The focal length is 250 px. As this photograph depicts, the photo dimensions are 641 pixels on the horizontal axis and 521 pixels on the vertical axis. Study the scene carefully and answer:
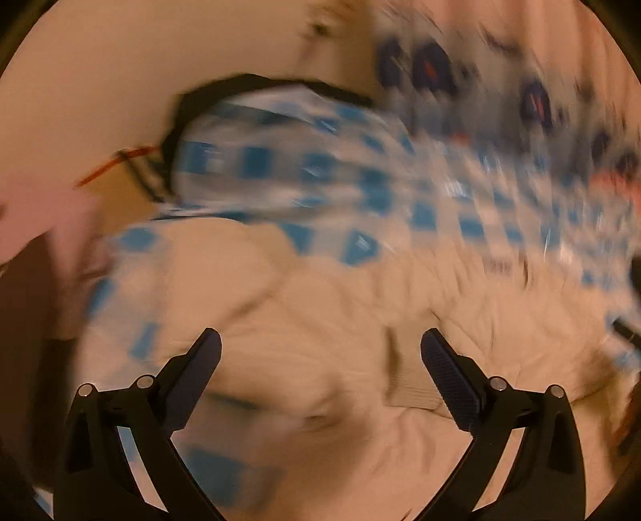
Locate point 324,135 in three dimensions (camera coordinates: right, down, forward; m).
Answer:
(0.012, -0.253, 0.453)

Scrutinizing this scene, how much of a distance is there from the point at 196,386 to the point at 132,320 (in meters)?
0.234

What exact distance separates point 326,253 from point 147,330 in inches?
11.02

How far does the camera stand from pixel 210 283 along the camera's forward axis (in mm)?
289

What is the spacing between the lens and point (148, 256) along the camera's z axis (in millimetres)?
285

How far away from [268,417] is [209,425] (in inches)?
2.39

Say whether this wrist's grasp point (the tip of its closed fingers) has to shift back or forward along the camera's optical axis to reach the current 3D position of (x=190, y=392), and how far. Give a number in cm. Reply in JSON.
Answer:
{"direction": "back", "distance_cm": 5.4}

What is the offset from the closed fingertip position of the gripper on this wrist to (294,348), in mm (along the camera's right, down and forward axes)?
(-27, 60, 127)

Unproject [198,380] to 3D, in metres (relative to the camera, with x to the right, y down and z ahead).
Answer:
(-0.050, 0.049, 0.085)

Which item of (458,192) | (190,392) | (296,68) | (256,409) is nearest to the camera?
(190,392)

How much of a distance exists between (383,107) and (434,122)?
202 mm

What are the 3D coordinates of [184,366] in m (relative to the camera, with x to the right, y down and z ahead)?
(-0.051, 0.040, 0.078)

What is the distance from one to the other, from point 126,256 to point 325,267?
0.287m

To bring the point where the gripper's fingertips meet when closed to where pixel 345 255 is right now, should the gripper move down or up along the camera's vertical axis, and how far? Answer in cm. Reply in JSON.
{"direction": "up", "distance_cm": 4.2}

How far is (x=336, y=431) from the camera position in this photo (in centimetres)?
18.9

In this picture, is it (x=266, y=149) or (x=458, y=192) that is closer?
(x=266, y=149)

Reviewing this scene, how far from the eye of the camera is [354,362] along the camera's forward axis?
24.5 cm

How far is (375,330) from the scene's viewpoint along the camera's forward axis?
0.277 m

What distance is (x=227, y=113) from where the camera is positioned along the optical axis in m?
0.385

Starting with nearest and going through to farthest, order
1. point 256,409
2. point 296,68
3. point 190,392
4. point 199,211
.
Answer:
point 190,392
point 256,409
point 199,211
point 296,68

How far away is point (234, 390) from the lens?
0.699 feet

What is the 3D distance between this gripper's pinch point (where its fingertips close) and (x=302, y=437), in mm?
140

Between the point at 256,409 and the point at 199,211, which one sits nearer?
the point at 256,409

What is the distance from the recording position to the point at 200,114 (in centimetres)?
38.8

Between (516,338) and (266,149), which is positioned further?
(266,149)

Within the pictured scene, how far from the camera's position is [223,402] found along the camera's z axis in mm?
204

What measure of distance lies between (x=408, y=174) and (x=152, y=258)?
1.692 ft
